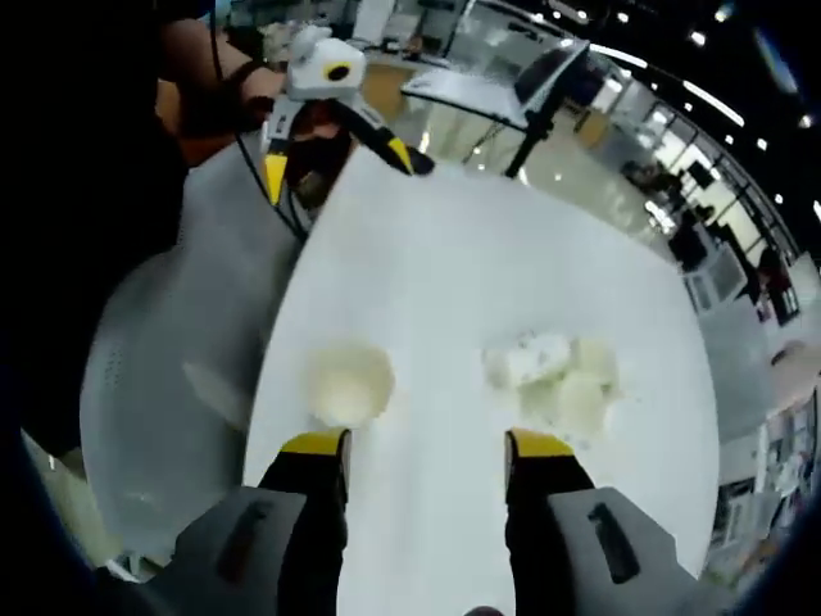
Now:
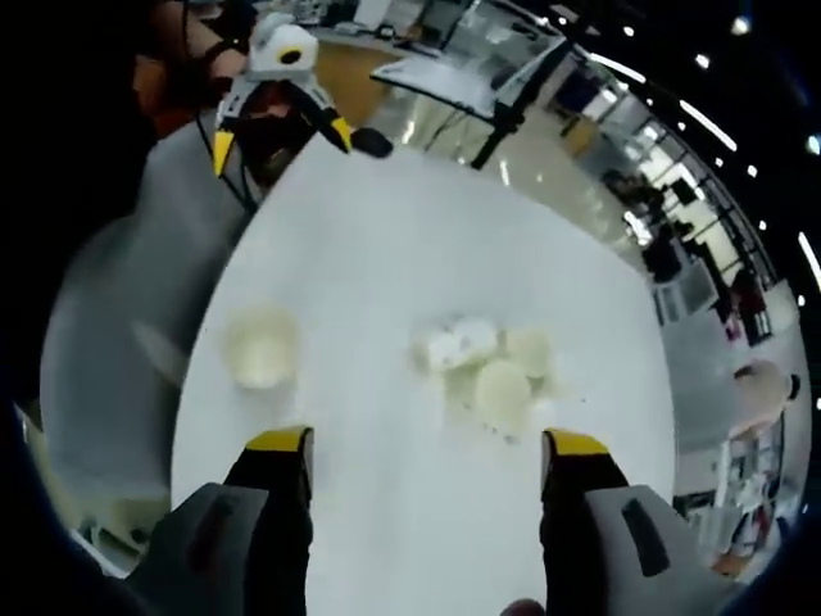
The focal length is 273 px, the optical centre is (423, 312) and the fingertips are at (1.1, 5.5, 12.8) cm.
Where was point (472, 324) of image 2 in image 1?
[546, 339]
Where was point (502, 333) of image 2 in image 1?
[573, 345]
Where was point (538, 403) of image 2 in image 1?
[607, 409]
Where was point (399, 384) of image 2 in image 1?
[479, 404]
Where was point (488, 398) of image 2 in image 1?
[567, 410]
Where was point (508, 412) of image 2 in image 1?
[584, 421]
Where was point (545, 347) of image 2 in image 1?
[611, 354]
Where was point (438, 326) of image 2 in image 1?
[514, 344]
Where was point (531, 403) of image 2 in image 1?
[604, 410]
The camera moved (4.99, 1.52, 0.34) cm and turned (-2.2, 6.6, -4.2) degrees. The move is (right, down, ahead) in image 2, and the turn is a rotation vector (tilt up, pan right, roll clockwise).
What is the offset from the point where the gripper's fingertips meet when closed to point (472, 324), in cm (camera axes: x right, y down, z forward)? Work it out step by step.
Match in image 1: (546, 339)
Lens distortion: too large to triangulate
Estimated depth ≈ 30.8 cm
Right of the camera = (x - centre x) * depth / focal length = (472 - 423) * 30.8 / 273 = 5.5 cm
Down from the camera = (y - centre y) * depth / focal length = (324 - 312) * 30.8 / 273 = 1.4 cm
From the fingertips = (right, down, depth) - fingertips = (5.5, 1.4, 30.8) - (1.1, 5.5, 12.8) = (4.4, -4.1, 18.0) cm
Would closing now pinch that exact spot? no
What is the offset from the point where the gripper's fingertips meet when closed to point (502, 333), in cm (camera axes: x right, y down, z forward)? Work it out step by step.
Match in image 1: (573, 345)
Lens distortion: too large to triangulate
Estimated depth ≈ 30.6 cm
Right of the camera ≈ 9.1 cm
Down from the camera ≈ 2.4 cm
From the fingertips = (right, down, depth) - fingertips = (9.1, 2.4, 30.6) - (1.1, 5.5, 12.8) = (8.0, -3.1, 17.8) cm
Would closing now pinch that exact spot? no
